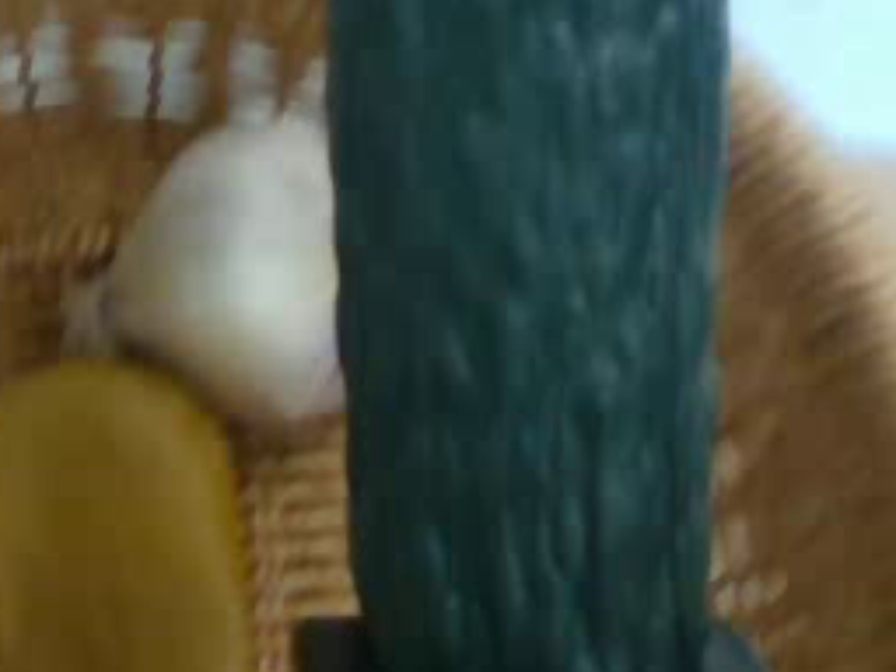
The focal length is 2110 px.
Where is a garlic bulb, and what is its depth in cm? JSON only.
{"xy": [215, 288], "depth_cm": 31.2}
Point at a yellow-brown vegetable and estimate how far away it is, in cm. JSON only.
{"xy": [89, 586], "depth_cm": 29.3}
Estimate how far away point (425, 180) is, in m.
0.15
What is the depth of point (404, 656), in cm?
15.9
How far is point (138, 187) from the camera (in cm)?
36.1
